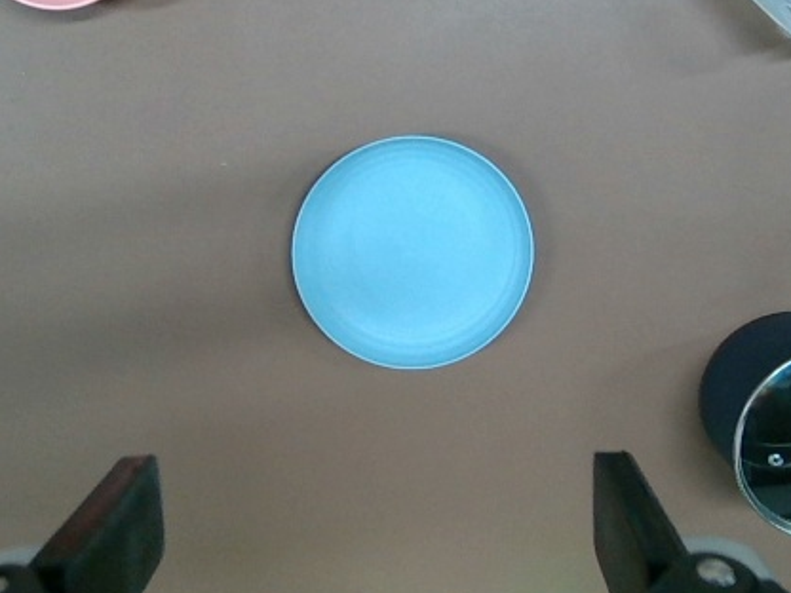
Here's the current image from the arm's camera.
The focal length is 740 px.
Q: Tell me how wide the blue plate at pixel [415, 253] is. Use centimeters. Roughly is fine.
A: Best guess: 20 cm.
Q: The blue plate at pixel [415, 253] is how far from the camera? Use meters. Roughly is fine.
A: About 0.63 m.
